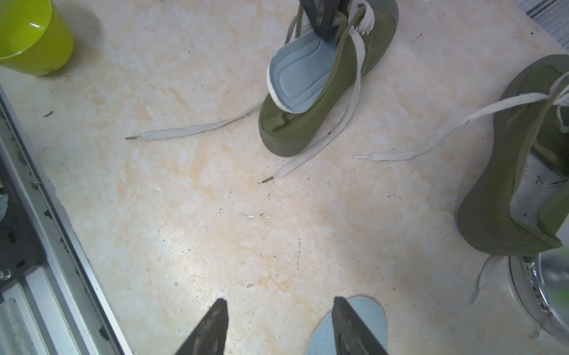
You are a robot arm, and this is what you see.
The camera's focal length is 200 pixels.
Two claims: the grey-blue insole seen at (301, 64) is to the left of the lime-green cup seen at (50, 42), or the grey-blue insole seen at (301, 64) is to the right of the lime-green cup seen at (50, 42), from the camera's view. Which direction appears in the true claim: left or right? right
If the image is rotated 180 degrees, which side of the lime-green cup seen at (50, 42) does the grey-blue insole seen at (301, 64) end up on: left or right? left
